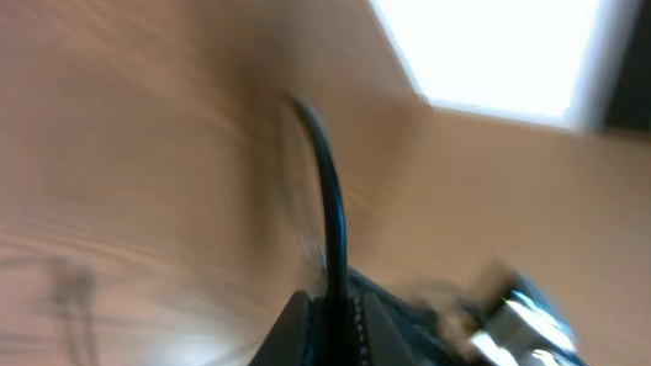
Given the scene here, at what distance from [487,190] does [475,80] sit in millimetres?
248

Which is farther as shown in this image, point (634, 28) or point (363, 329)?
point (634, 28)

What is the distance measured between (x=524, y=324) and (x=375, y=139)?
0.760 metres

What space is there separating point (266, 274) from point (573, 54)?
656mm

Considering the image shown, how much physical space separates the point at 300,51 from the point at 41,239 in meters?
0.416

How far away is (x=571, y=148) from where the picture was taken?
2.754ft

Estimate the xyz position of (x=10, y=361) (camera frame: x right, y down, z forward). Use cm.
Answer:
(-28.9, 16.4, 37.7)

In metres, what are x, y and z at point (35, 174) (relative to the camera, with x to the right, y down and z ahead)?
(-0.251, -0.008, 0.349)

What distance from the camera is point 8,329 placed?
367 mm

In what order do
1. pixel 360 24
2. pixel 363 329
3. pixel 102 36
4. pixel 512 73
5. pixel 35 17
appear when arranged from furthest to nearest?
pixel 512 73, pixel 360 24, pixel 102 36, pixel 35 17, pixel 363 329

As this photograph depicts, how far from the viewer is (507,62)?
2.501ft

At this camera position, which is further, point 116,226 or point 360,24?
point 360,24

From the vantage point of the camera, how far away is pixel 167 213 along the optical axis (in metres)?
0.482

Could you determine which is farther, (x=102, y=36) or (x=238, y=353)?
(x=238, y=353)

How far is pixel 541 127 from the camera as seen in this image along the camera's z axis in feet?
2.885

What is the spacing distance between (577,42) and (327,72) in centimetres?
42.0

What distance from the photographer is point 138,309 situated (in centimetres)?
48.7

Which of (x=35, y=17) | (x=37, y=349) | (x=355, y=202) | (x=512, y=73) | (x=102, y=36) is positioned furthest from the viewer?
(x=355, y=202)

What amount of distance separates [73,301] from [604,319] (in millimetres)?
860

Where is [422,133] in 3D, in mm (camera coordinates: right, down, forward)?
(245, -125, 1006)

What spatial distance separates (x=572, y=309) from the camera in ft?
2.524

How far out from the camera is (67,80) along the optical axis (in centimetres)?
34.9

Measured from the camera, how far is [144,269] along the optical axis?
0.477 metres
